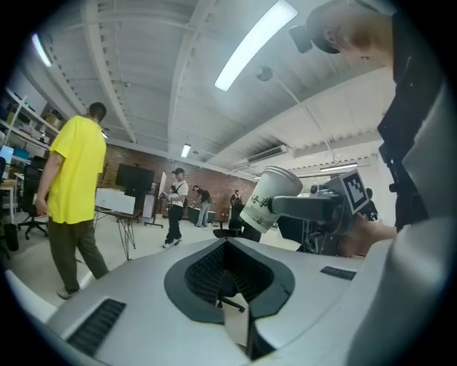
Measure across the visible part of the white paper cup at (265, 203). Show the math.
Actual span: about 9.9 cm
Endpoints: (250, 224), (289, 171)
Span in pixels = sqrt((289 - 250)^2 + (224 - 171)^2) = 66 px
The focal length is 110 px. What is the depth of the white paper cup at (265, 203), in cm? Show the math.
Depth = focal length * actual span / span in pixels = 110 * 9.9 / 66 = 16.5 cm
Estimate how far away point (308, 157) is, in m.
3.325
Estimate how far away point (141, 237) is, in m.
1.891
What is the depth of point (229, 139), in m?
3.101
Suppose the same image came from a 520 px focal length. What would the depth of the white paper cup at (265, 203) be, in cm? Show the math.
Depth = focal length * actual span / span in pixels = 520 * 9.9 / 66 = 78.0 cm
